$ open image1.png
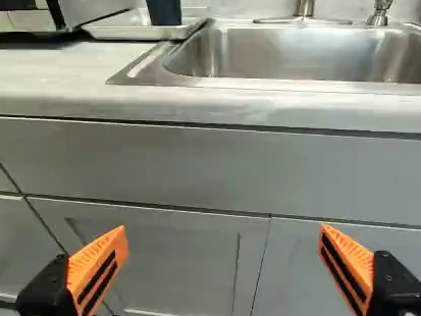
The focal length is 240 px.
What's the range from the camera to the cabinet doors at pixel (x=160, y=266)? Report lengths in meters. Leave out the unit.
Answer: 0.578
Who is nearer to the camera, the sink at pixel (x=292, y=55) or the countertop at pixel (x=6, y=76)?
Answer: countertop
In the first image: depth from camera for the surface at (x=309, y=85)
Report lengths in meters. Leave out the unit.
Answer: 0.312
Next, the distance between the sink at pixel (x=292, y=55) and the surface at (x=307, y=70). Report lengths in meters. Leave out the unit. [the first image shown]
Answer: 0.058
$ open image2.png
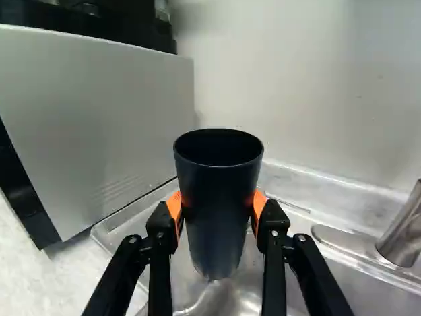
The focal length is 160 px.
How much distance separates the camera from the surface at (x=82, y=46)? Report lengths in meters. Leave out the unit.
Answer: 0.223
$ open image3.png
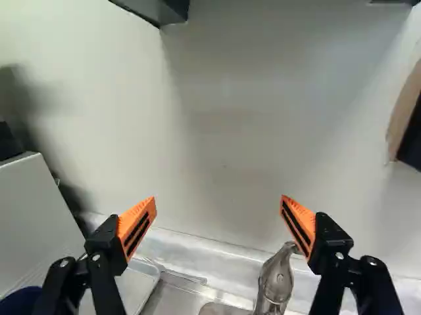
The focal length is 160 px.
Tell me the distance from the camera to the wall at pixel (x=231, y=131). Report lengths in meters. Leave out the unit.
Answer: 0.262
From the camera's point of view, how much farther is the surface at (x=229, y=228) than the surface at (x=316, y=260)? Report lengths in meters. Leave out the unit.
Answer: 0.241
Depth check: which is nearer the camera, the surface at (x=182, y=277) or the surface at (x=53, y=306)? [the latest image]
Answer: surface at (x=53, y=306)
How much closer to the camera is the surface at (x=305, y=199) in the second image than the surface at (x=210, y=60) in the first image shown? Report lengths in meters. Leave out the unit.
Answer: 0.266
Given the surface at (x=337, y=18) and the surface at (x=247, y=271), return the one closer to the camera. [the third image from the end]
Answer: surface at (x=247, y=271)
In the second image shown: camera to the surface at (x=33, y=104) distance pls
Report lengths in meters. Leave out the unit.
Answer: 0.196
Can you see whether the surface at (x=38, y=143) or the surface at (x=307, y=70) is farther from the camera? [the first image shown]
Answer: surface at (x=307, y=70)
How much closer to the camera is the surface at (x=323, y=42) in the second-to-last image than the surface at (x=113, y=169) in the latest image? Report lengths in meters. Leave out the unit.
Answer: 0.065
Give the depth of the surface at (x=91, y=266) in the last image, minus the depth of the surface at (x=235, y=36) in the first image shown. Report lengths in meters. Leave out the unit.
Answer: -0.571
